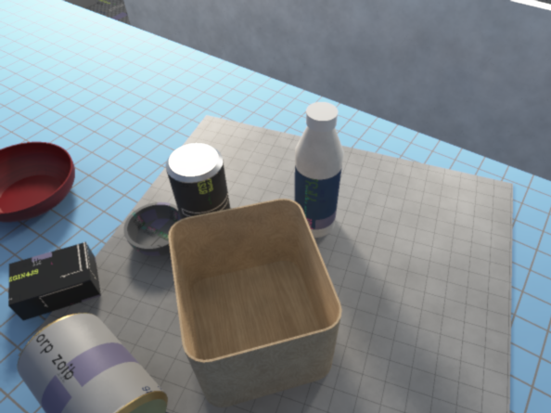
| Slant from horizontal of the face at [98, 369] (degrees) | 17 |
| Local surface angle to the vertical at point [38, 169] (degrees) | 58 |
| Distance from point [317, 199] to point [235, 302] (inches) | 5.5 |
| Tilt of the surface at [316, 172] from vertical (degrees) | 0 |
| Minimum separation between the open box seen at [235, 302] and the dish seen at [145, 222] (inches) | 1.8 |
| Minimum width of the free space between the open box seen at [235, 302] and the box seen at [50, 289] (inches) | 3.7 |
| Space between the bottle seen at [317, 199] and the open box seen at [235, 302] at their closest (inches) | 1.6 |
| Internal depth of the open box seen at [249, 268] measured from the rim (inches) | 4.0 |
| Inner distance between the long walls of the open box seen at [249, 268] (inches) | 4.7 |
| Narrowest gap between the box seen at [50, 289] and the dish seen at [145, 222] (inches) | 1.5 |
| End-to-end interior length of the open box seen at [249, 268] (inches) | 5.4 |
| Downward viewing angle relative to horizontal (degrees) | 48 |
